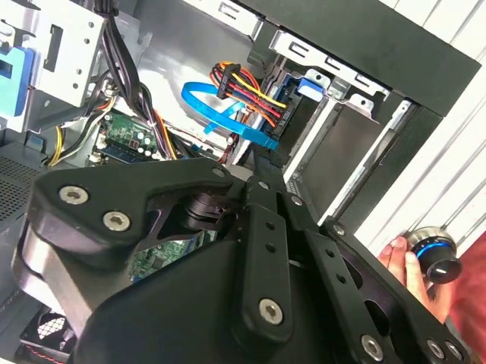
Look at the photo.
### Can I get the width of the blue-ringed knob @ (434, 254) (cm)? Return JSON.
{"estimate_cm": 5.9}

